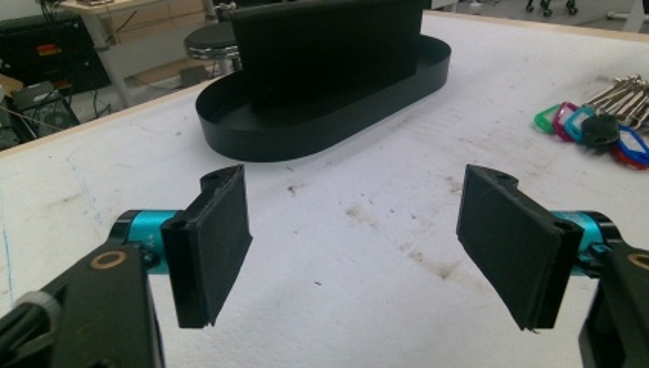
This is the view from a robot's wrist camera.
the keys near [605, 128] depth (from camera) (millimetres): 245
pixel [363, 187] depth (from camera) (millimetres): 239
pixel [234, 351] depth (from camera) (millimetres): 155
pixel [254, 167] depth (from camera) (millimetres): 271
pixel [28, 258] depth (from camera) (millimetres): 213
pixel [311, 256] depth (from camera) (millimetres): 195
